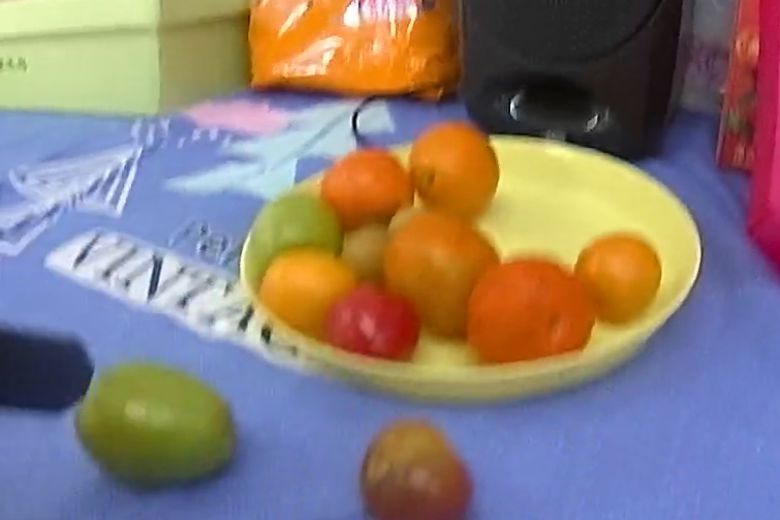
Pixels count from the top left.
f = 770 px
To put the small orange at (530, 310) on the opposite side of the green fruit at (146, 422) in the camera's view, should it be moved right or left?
left
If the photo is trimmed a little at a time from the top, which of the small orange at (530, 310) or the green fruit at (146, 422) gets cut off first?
the small orange
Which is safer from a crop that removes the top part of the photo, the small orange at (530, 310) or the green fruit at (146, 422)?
the green fruit
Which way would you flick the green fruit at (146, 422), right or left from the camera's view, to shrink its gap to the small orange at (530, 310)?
right
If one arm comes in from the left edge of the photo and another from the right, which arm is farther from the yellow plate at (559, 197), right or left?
left
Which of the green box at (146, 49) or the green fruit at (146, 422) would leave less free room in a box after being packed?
the green box
